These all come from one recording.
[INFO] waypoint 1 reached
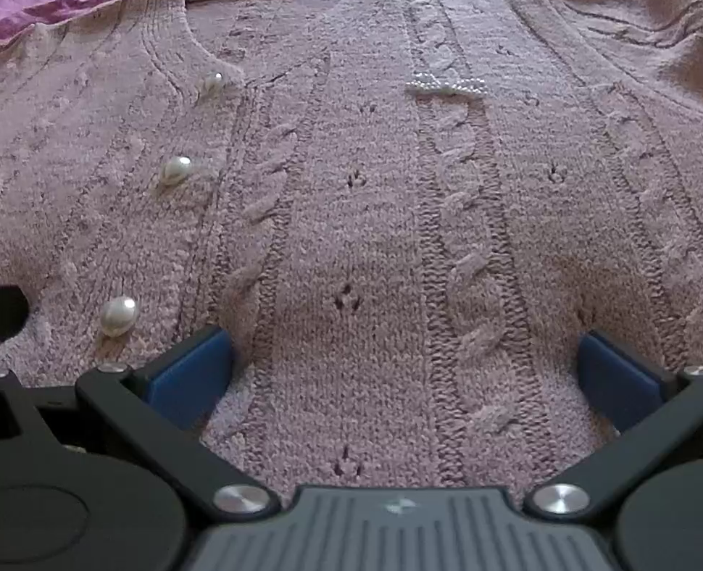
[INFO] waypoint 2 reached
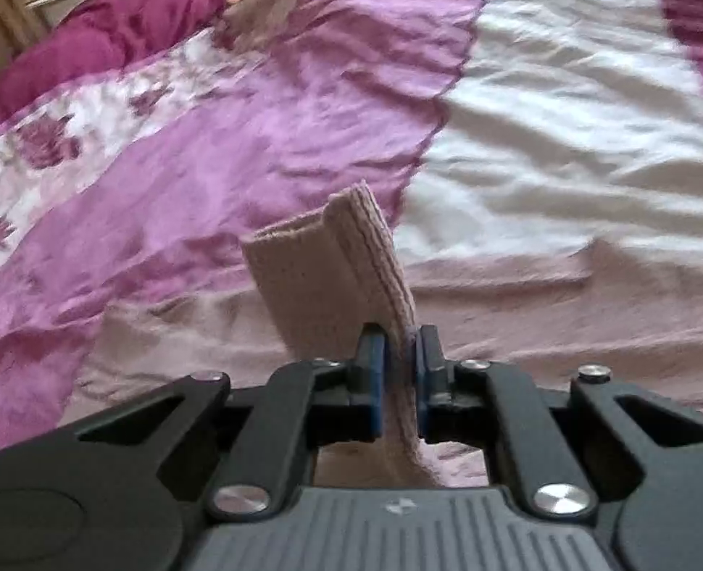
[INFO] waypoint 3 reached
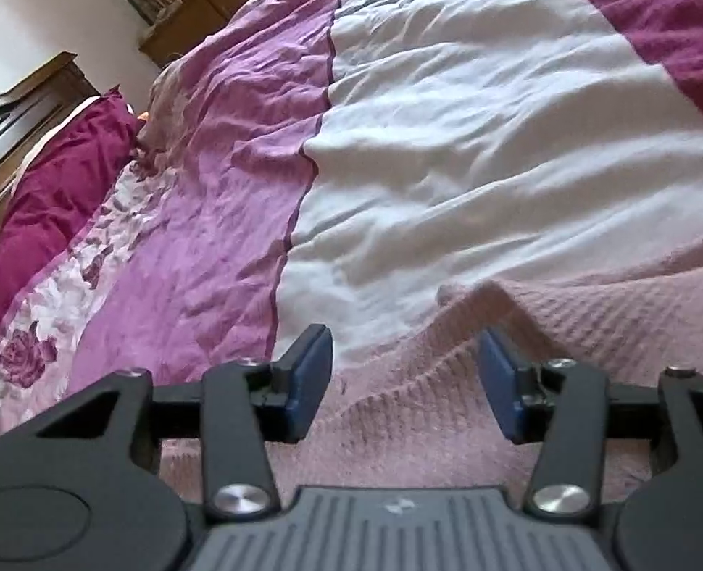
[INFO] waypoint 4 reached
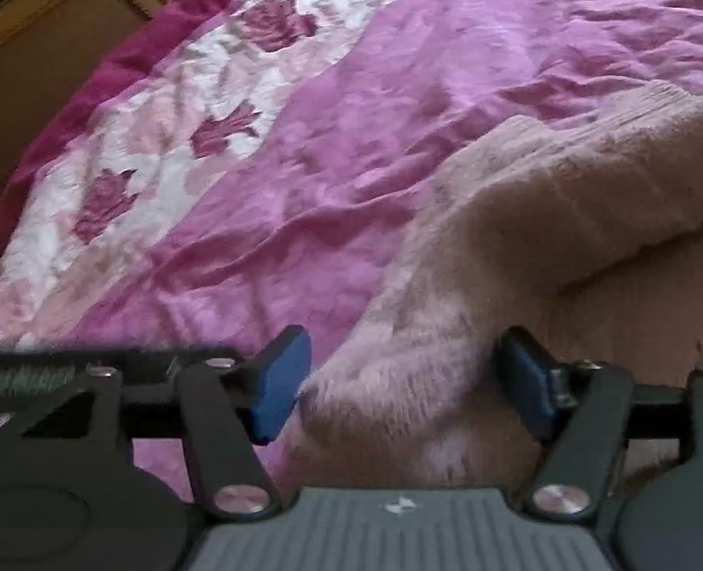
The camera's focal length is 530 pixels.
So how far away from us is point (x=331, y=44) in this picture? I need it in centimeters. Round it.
~59 centimeters
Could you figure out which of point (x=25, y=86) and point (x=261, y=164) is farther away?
point (x=25, y=86)
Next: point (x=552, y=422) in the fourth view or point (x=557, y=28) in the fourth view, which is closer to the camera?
point (x=552, y=422) in the fourth view
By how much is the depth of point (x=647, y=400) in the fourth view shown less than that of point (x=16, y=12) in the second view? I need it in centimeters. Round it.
93 centimeters
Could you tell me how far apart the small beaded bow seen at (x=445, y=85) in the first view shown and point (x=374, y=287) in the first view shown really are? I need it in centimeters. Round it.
~11 centimeters
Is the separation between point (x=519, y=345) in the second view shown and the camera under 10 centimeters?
nope
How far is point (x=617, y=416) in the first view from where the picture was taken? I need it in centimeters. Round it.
~10 centimeters
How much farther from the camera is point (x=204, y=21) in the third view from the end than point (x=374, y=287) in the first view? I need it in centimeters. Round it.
95 centimeters
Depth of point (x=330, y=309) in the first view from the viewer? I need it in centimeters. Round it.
~15 centimeters
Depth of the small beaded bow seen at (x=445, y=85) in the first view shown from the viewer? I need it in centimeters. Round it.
~22 centimeters
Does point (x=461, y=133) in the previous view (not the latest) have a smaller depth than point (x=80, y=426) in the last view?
nope
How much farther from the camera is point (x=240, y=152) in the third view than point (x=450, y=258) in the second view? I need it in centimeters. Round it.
32 centimeters
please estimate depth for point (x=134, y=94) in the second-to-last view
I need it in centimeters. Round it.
~206 centimeters
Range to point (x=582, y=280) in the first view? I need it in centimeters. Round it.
~15 centimeters
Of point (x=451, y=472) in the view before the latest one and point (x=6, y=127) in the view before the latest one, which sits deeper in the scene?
point (x=6, y=127) in the view before the latest one
